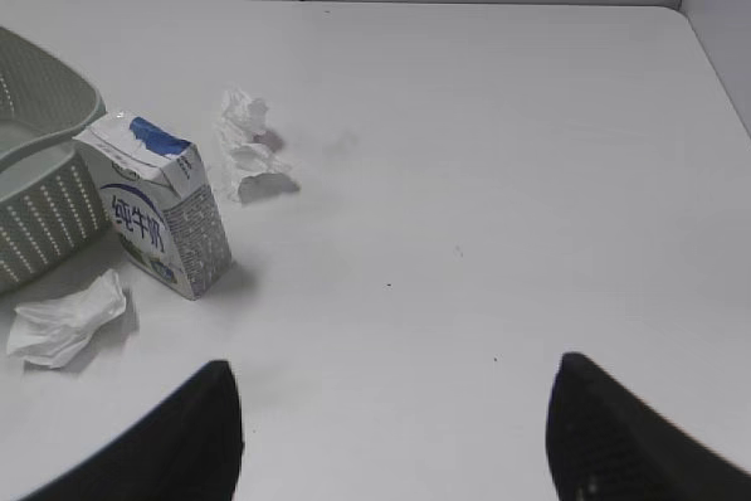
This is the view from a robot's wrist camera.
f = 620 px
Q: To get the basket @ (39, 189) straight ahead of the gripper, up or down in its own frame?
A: down
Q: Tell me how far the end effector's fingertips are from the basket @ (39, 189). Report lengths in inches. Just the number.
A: 14.0
